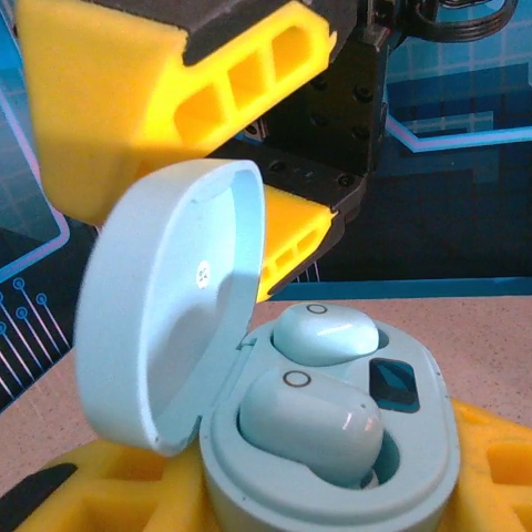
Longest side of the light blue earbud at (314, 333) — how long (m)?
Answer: 0.020 m.
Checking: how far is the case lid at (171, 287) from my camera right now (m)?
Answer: 0.065 m.
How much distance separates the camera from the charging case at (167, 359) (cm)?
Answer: 6.5 cm.
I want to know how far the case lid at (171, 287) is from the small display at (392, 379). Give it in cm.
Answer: 3.9 cm.
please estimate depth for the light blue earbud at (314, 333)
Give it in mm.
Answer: 81 mm.
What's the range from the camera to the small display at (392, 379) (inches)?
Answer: 2.9 in.
